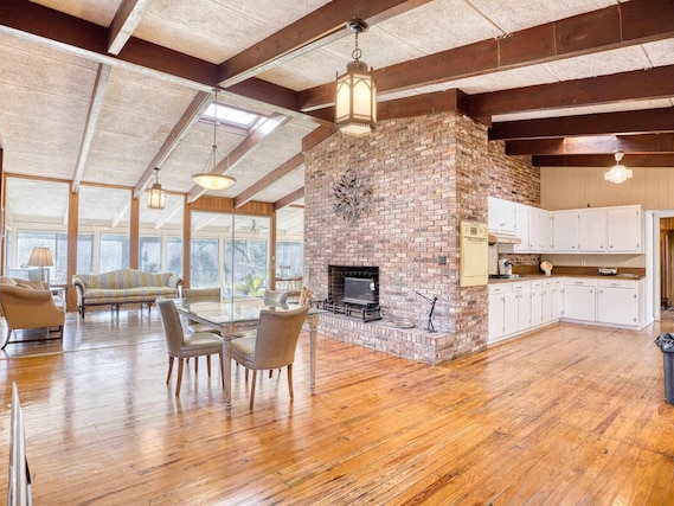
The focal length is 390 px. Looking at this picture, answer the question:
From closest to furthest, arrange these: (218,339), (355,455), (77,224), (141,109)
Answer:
(355,455) → (218,339) → (141,109) → (77,224)

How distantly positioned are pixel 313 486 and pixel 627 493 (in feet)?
5.59

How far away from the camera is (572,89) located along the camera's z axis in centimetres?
411

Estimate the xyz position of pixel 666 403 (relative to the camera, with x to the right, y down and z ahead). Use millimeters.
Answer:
(2858, 1304, 3297)

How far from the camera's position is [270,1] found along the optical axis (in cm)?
314

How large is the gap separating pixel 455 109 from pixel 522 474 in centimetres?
394

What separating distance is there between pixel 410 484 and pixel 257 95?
14.3 feet

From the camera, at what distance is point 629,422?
2940mm

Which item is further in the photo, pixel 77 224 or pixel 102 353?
pixel 77 224

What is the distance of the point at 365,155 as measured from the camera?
5957 millimetres

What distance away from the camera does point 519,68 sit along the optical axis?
3.74 metres

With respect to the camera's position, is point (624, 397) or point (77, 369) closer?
point (624, 397)

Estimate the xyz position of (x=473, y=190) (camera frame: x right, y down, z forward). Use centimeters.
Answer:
(179, -82, 506)

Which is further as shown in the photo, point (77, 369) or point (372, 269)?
point (372, 269)

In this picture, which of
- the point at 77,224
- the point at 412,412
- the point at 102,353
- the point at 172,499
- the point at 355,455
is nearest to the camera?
the point at 172,499

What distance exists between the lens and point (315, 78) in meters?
4.65

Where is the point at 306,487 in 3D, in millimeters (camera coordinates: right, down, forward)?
(-166, 1289, 2162)

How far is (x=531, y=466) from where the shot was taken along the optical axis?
92.1 inches

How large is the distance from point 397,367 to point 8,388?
3790 mm

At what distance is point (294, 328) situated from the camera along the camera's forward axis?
129 inches

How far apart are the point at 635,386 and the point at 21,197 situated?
36.8ft

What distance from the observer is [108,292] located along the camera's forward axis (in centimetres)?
772

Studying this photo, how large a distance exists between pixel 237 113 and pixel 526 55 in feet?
15.6
